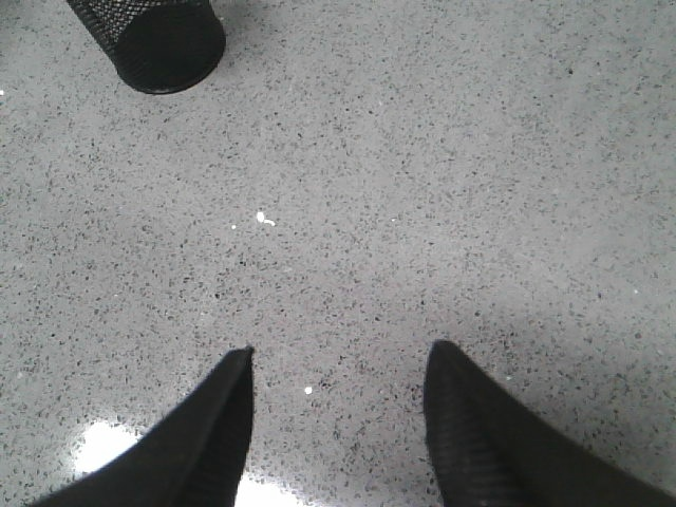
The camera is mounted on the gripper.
Figure out the distance from the fingertips to the bucket near column 160, row 41.

~0.291 m

